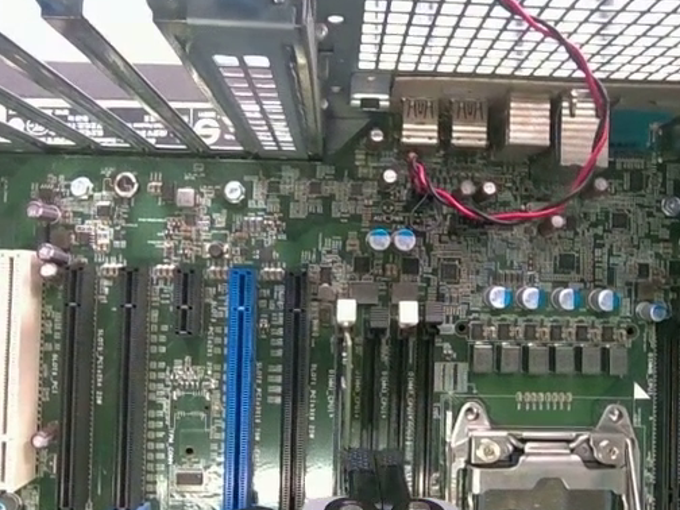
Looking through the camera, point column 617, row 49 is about 149 mm away.
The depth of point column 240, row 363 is 194 mm.
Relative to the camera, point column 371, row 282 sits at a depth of 199 mm.
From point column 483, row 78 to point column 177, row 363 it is 149 mm.
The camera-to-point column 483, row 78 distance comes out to 172 mm.
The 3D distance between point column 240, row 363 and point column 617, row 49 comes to 157 mm.
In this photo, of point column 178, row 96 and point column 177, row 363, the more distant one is point column 177, row 363.
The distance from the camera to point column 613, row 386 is 202 mm.
